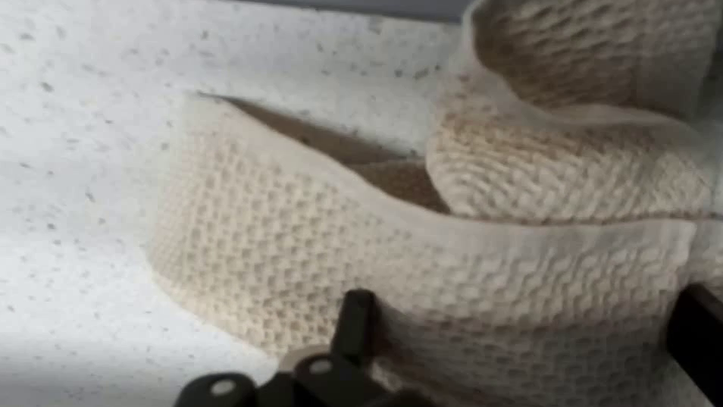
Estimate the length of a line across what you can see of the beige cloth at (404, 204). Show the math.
Actual size ≈ 15.5 cm
Edges: (161, 204), (710, 204)
Size in the image = 710 - 161 = 549 px
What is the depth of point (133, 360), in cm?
24.1
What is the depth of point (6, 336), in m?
0.236
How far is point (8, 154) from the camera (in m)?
0.173
